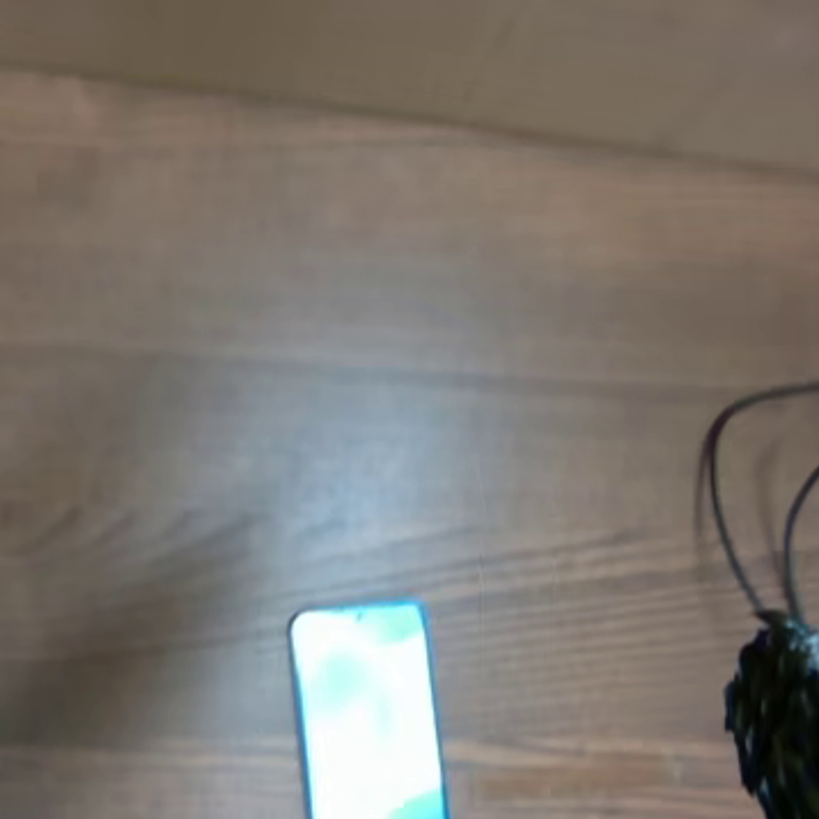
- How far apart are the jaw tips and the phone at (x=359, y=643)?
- About 12.9 inches
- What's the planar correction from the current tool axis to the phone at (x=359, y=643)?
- 0.6 inches right, 8.7 inches down
